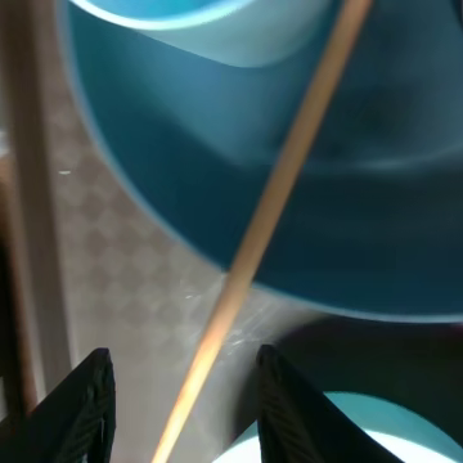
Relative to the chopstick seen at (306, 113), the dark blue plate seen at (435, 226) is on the right in the image.
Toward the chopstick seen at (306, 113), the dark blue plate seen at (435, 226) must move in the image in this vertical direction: up.
